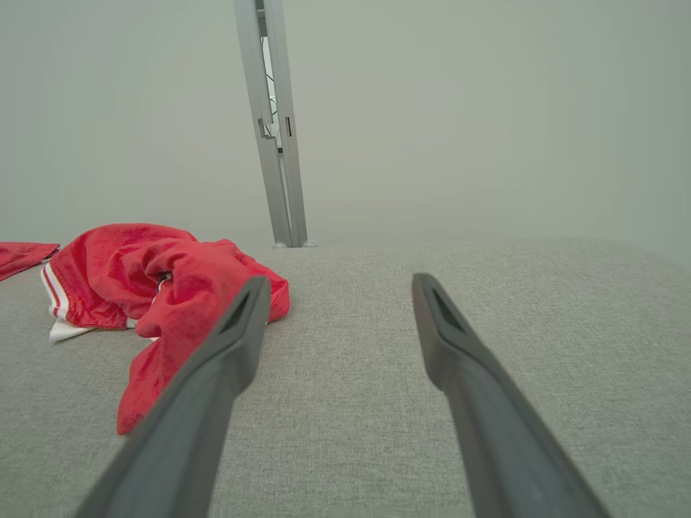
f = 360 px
| point (422, 497) or point (355, 264) farther away | Point (355, 264) |
| nearer item, point (677, 358) vs point (532, 276) | Point (677, 358) |
| nearer of point (53, 187) and point (494, 268) | Point (494, 268) |
| viewer distance to point (572, 248) | 17.3in |
| point (422, 497) to point (53, 187) dist | 36.6in |
